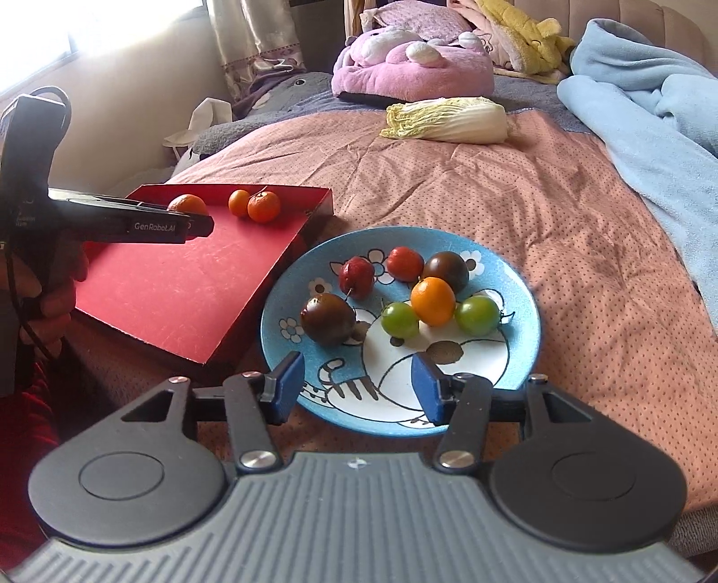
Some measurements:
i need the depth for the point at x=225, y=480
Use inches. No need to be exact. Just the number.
2
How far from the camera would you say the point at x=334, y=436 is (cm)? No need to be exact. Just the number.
19
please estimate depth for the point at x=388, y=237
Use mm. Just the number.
309
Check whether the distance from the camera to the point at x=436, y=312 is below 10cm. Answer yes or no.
No.
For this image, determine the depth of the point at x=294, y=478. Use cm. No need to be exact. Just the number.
5
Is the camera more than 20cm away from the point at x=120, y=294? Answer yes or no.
Yes.
